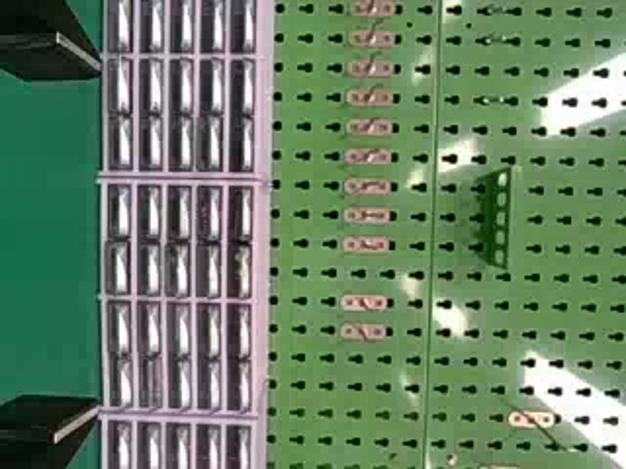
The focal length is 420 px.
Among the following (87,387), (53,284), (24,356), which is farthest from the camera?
(87,387)

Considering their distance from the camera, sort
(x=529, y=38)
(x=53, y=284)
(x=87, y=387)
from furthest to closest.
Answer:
(x=529, y=38) > (x=87, y=387) > (x=53, y=284)

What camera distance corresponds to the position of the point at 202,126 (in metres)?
0.57

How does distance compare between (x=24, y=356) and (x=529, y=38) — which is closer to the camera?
(x=24, y=356)

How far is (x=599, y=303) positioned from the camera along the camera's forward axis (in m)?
0.72

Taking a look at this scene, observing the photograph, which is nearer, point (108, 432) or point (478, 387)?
point (108, 432)

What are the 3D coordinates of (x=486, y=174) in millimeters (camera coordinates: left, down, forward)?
(-293, -101, 718)

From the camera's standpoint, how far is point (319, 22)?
28.01 inches

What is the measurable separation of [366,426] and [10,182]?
0.64 m

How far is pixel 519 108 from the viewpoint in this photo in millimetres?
711

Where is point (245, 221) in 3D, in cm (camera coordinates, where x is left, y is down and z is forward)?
(9.0, -1.7, 56.6)

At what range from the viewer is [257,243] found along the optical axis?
1.914ft

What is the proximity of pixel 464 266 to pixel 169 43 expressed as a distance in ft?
1.87

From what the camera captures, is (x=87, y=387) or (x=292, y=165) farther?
(x=292, y=165)

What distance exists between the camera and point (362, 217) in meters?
0.72

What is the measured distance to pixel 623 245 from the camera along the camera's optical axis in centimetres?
71.7

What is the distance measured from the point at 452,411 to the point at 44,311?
0.65 metres

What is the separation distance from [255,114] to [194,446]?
469mm

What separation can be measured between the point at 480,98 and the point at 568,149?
171mm

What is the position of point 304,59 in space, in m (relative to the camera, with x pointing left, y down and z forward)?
(0.015, -0.296, 0.714)

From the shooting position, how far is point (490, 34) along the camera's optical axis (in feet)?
2.32

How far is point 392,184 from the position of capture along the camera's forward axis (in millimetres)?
729

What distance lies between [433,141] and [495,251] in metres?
0.21
